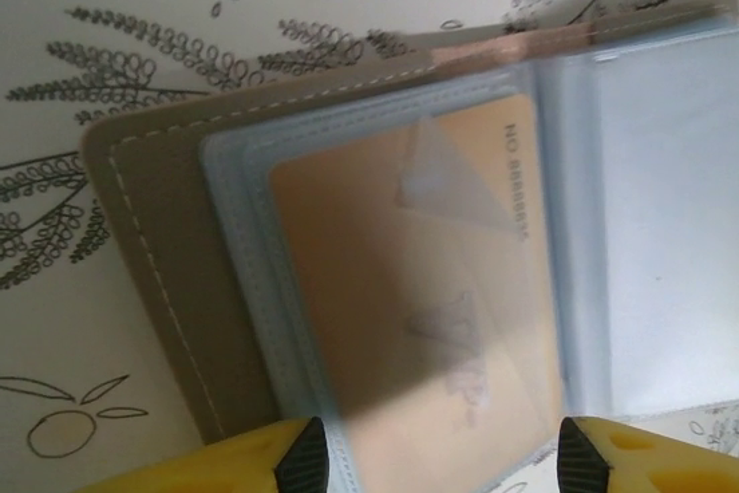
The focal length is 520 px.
The horizontal offset in the image from the tool tip to the orange card near column 403, row 371 is 8 mm to the left.
The approach depth from the fingertips to the orange card near column 403, row 371 is about 12 mm.
To line the gripper up with the orange card near column 403, row 371 in its own frame, it must move 6 mm up.
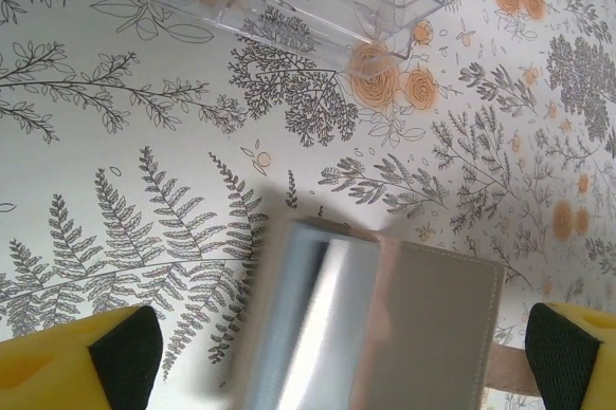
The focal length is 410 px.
The horizontal offset in the image from the tool tip to the card holder near column 416, row 332 is 41 mm to the right.
The approach depth from the fingertips to the card holder near column 416, row 332 is about 91 mm.
To line the gripper up with the card holder near column 416, row 332 in its own frame, it must move 101 mm down.
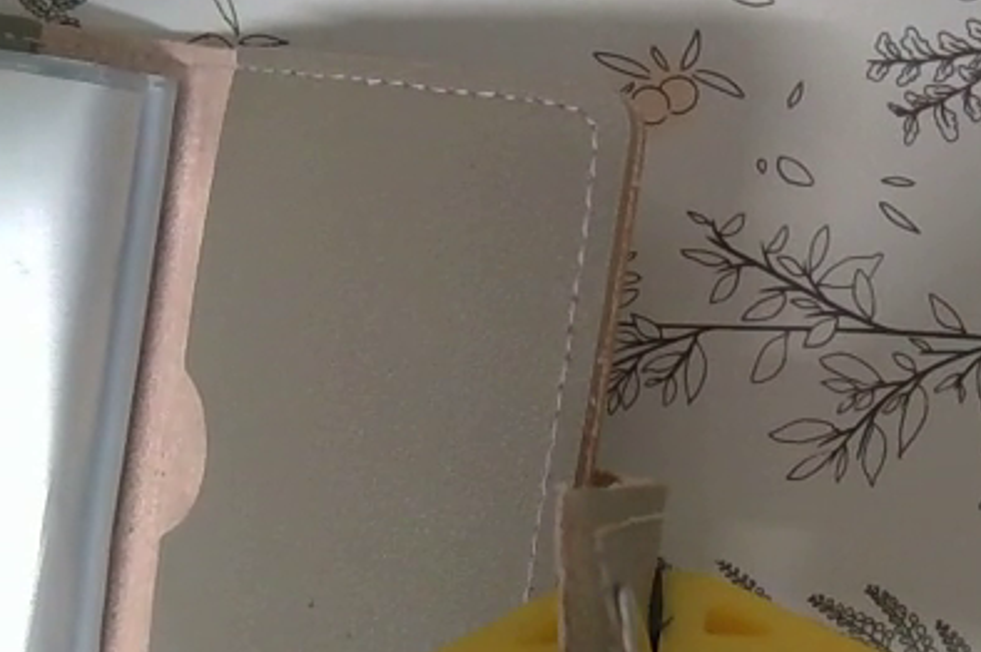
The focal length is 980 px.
The horizontal offset in the image from the tool tip to the card holder near column 369, row 409 is 33 mm to the left.
The approach depth from the fingertips to the card holder near column 369, row 409 is about 32 mm.
To line the gripper up with the card holder near column 369, row 409 in its own frame, it must move 4 mm up.
